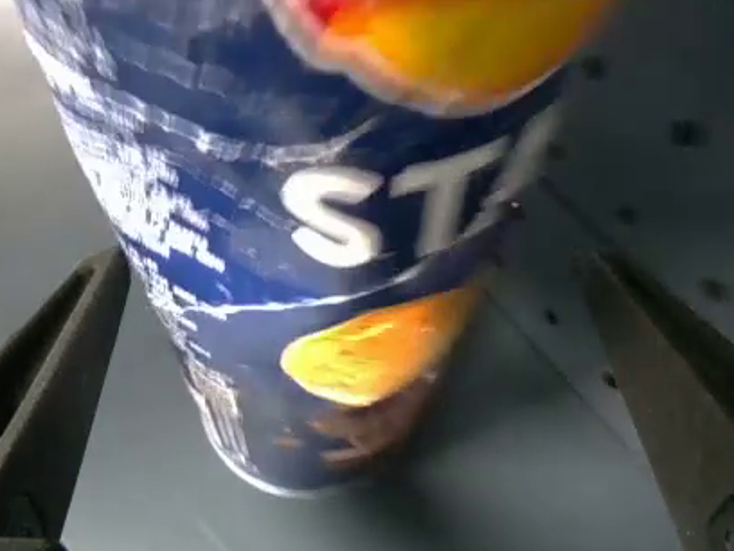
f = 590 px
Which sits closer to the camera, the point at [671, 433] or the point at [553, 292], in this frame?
The point at [671, 433].
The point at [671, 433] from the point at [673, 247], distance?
About 56 millimetres.
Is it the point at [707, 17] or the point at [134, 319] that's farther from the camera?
The point at [134, 319].
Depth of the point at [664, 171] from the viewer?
About 130 millimetres.
